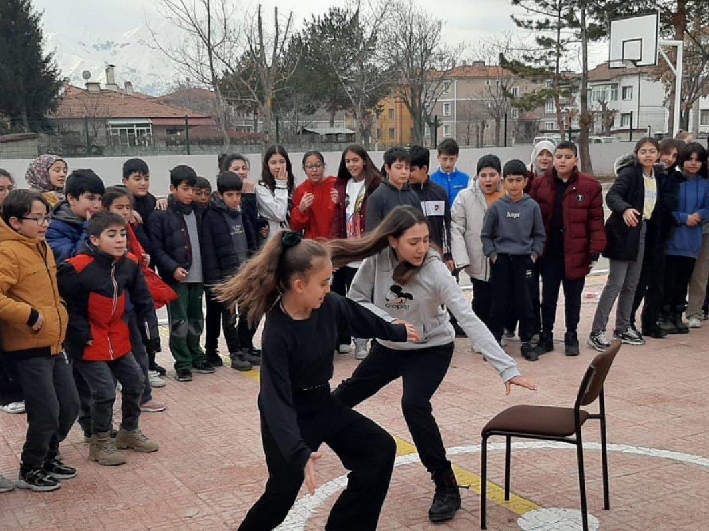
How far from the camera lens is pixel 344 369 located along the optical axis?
8.89 meters

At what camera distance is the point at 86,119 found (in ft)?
104

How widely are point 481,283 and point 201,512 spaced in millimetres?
4694

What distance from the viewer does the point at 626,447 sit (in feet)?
20.7

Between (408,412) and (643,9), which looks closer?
(408,412)

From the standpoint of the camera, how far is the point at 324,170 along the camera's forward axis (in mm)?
9414

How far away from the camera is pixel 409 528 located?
5082mm

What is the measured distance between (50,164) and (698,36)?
34150mm

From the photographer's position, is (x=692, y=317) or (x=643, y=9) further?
(x=643, y=9)

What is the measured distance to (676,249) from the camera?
988 centimetres

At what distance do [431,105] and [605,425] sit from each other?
147ft

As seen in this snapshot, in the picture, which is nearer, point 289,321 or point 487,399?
point 289,321

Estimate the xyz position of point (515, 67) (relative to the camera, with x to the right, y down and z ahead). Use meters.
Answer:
(6.28, -7.71, 37.92)

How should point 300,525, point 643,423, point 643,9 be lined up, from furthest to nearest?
point 643,9 > point 643,423 > point 300,525

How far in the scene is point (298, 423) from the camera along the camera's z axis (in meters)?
4.37

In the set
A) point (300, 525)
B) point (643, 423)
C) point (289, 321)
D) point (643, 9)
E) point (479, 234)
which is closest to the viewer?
point (289, 321)

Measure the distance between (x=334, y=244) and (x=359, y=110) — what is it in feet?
119

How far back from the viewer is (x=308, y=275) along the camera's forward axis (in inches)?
167

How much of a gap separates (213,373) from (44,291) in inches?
130

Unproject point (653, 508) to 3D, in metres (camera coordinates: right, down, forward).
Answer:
(1.67, 1.36, 5.21)

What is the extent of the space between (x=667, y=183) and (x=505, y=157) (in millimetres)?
26905

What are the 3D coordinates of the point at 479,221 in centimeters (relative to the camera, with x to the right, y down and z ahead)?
(120, -42, 929)

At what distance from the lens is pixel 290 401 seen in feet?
14.0
